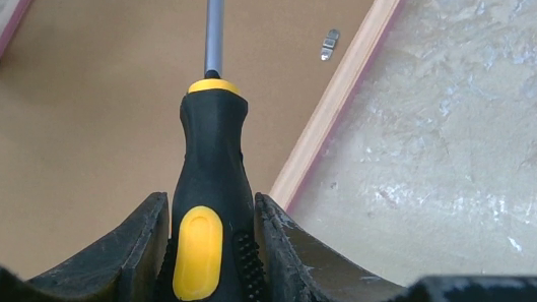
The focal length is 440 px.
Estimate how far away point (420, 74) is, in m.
0.292
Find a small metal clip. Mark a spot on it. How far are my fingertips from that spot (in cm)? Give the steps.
Where the fingertips would meet: pixel (213, 205), depth ≈ 14.8 cm
Small metal clip: pixel (332, 39), depth ≈ 31.9 cm
Ahead = object depth - fingertip depth = 31.9 - 14.8 = 17.1 cm
Right of the fingertips ≈ 8.4 cm
Down from the fingertips ≈ -9.0 cm
Straight-line distance = sqrt(ahead^2 + right^2 + down^2) = sqrt(17.1^2 + 8.4^2 + (-9.0)^2) = 21.1 cm
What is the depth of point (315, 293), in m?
0.064
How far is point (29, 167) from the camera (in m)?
0.392
